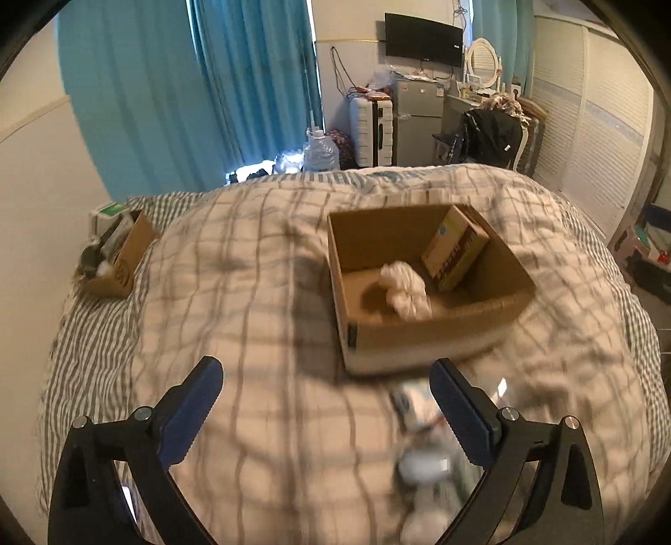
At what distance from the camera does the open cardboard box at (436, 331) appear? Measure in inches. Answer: 8.7 in from the camera.
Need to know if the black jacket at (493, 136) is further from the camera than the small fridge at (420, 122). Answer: nope
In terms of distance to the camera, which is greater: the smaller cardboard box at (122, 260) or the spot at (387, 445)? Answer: The farther one is the smaller cardboard box at (122, 260).
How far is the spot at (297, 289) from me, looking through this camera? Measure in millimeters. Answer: 336 mm from the camera.
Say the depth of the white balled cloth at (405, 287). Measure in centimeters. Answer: 33.7 cm or so.
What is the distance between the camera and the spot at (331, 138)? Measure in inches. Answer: 70.9 in.
